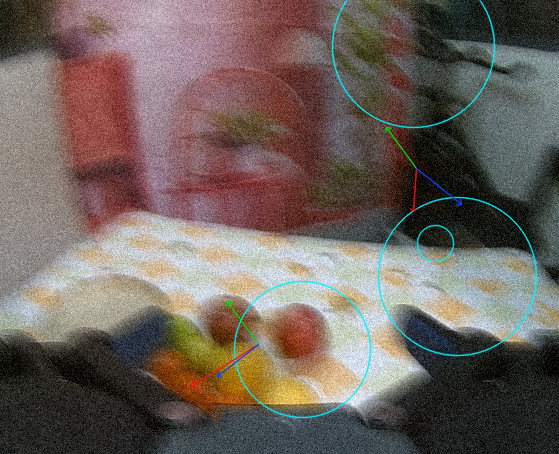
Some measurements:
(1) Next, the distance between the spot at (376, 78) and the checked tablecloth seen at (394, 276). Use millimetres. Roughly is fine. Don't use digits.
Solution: nine hundred thirty-three millimetres
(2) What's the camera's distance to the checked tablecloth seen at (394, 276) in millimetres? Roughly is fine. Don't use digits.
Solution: five hundred forty-seven millimetres
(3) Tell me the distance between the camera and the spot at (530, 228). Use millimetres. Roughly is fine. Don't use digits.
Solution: one thousand fifteen millimetres
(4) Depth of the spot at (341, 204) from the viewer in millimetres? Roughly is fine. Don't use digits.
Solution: one thousand three hundred fifty-three millimetres
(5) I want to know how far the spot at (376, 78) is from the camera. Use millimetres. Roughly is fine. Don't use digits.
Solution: one thousand two hundred one millimetres
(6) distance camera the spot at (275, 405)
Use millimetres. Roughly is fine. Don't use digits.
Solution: two hundred eighty-six millimetres
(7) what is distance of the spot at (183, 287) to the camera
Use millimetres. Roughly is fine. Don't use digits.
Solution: five hundred thirty-seven millimetres
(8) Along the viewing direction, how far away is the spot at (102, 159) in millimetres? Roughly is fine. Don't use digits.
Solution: eight hundred ninety millimetres
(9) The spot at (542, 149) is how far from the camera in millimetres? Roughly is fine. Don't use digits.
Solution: one thousand one hundred seventeen millimetres
